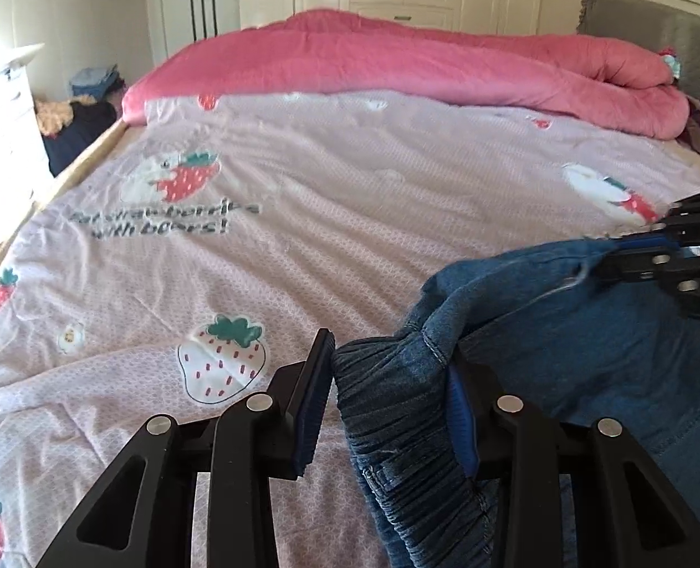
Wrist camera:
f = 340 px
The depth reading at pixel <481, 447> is 6.5 centimeters.
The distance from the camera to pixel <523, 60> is 56.4 centimeters.
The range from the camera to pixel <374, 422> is 10.5 centimeters.
